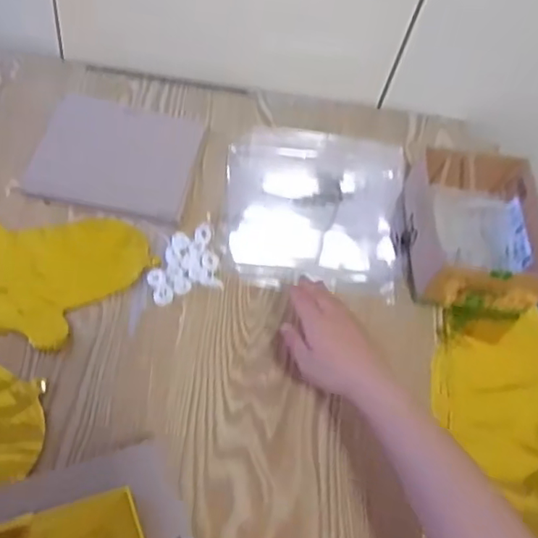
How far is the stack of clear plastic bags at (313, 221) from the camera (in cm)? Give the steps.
Edges: (223, 211), (401, 211)
True span: about 21.3 cm
Span in pixels = 401 - 223 = 178 px
Focal length: about 570 px
Distance from the camera = focal length * true span / span in pixels = 570 * 21.3 / 178 = 68.2 cm
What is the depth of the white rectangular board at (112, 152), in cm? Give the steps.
Edges: (39, 141), (192, 173)
True span: about 19.4 cm
Span in pixels = sqrt((192 - 39)^2 + (173 - 141)^2) = 156 px
Distance from the camera = focal length * true span / span in pixels = 570 * 19.4 / 156 = 70.9 cm
